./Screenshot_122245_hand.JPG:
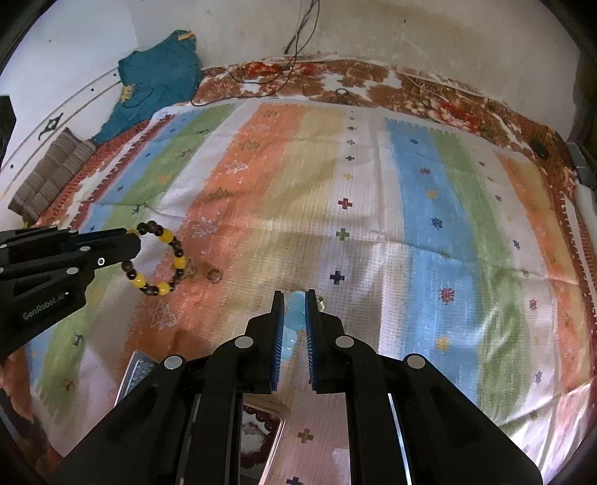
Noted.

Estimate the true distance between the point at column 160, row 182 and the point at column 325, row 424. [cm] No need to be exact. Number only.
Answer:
45
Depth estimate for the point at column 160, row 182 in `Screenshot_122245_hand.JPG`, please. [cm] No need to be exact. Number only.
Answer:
37
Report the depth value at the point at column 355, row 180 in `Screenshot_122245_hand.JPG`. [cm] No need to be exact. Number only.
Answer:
34
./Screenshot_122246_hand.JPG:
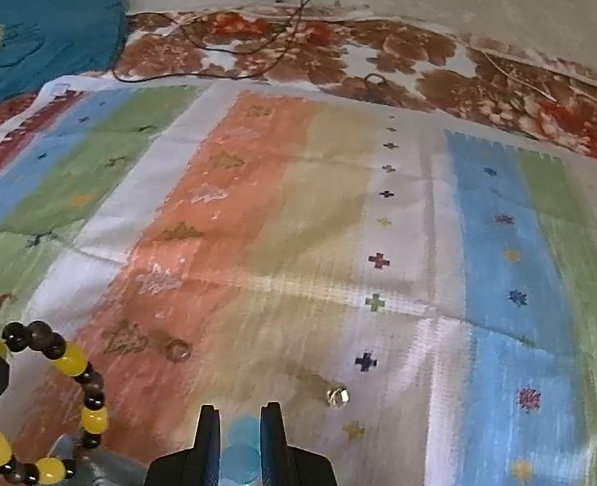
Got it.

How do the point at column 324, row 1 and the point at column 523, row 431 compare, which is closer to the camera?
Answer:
point at column 523, row 431
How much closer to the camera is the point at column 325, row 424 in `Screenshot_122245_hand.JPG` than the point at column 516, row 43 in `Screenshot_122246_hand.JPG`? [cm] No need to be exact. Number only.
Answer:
67
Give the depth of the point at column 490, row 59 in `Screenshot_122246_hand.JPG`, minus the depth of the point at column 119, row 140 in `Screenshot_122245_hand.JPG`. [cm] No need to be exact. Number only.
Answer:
27
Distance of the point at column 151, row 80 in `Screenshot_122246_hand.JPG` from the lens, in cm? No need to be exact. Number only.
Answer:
74
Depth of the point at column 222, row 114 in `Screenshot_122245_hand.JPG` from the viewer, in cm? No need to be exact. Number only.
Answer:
51
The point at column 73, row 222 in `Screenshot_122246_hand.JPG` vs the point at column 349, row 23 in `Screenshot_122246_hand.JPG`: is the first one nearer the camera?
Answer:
Yes.
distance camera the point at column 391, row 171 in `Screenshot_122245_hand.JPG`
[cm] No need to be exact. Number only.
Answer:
36
